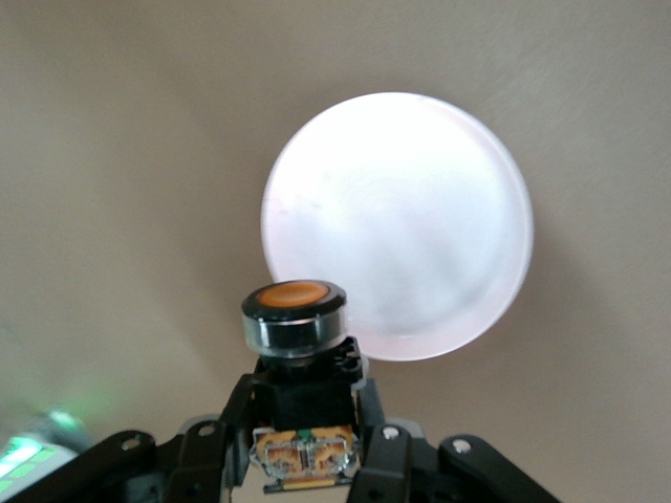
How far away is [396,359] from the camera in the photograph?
297 millimetres

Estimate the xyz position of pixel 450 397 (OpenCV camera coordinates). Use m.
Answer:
(0.085, 0.109, 0.306)

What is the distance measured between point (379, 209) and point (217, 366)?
0.216 metres

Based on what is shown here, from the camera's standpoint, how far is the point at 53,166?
392 millimetres

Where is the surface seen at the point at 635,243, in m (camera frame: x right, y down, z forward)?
(0.180, -0.006, 0.243)

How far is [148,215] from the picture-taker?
1.200ft

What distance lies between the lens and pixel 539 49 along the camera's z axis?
0.778 feet

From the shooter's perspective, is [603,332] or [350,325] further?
[350,325]

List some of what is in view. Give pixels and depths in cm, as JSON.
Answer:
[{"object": "pink plate", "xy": [397, 225], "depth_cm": 28.7}, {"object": "orange switch", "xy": [295, 314], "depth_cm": 12.9}]

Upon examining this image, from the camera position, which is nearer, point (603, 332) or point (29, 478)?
point (603, 332)

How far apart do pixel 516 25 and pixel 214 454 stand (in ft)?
0.881

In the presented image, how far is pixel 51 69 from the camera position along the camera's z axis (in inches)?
14.39

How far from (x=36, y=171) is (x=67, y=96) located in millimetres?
90

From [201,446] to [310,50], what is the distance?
0.857 feet

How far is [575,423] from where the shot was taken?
0.278 m

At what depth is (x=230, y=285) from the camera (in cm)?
35.2

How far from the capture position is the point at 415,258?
28.7cm

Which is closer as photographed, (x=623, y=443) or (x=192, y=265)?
(x=623, y=443)
